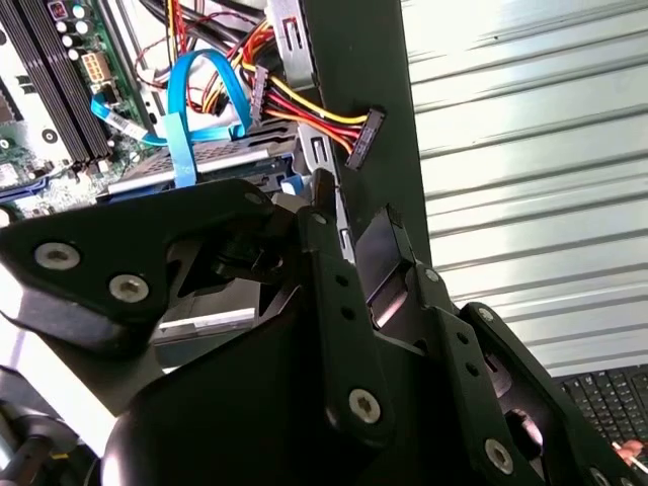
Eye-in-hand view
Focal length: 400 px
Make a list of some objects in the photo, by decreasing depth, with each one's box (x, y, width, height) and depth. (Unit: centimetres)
- black keyboard: [557, 364, 91, 80], 57.1 cm
- green motherboard: [0, 1, 151, 218], 34.1 cm
- black RAM module: [0, 0, 110, 162], 28.2 cm

